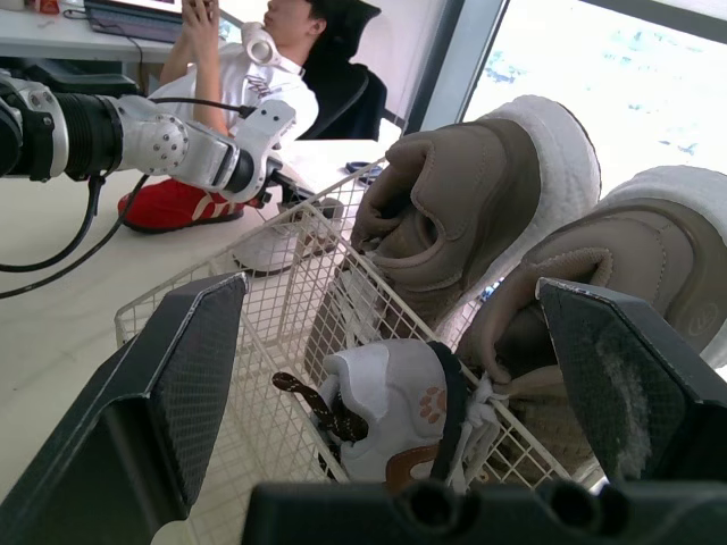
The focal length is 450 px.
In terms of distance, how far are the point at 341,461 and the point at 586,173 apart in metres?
0.20

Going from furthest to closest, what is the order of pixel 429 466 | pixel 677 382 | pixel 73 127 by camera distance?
pixel 73 127 > pixel 429 466 > pixel 677 382

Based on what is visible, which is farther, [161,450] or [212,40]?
[212,40]

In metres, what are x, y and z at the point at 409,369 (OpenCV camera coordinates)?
(0.021, 0.047, 0.217)

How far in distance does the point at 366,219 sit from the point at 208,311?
0.20 metres

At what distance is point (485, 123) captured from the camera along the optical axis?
0.782 feet

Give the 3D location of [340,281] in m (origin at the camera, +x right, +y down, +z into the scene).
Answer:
(-0.020, 0.005, 0.323)

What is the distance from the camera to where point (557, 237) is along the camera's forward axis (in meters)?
0.18

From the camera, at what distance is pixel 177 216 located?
54.2 centimetres

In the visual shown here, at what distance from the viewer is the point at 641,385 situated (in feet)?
0.22

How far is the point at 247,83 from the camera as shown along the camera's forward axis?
1.15m

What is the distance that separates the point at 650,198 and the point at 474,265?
94 mm

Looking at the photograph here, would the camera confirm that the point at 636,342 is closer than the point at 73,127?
Yes

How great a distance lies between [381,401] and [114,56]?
129.6cm

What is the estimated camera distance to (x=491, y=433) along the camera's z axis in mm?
220

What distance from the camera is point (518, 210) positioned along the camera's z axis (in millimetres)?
234

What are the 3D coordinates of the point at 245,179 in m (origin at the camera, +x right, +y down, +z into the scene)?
(-0.121, -0.093, 0.439)

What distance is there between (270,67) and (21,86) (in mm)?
964

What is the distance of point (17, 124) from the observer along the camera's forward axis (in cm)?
28.9

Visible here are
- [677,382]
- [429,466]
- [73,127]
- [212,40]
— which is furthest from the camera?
[212,40]

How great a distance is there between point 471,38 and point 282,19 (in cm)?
49.0

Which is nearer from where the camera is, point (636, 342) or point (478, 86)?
point (636, 342)

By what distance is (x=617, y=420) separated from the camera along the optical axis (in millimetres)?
72
